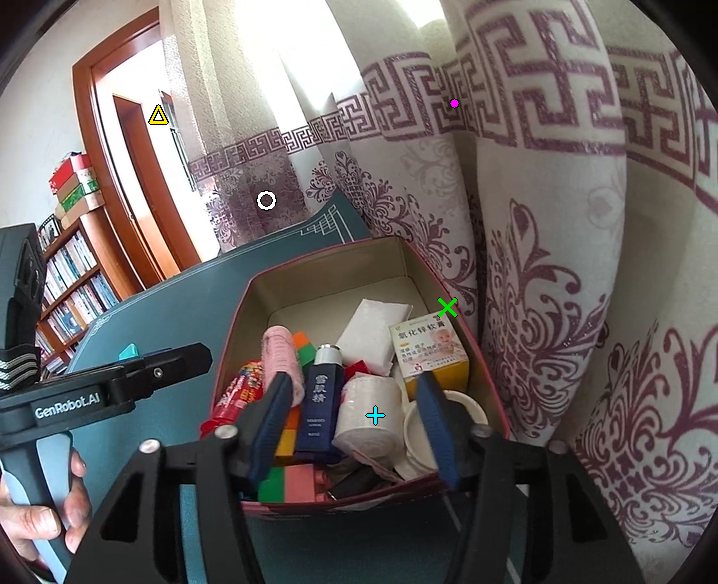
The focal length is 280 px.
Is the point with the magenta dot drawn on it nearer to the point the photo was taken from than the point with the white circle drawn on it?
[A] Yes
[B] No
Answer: [A] Yes
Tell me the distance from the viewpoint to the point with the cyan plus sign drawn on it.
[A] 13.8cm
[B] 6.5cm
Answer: [A] 13.8cm
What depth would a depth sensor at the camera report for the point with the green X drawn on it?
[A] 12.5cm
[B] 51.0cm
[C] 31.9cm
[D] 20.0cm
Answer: [D] 20.0cm
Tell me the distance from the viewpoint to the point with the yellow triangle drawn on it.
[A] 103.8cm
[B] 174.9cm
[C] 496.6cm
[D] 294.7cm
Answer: [B] 174.9cm
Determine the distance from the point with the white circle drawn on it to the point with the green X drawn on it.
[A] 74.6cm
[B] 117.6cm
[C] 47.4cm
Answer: [C] 47.4cm
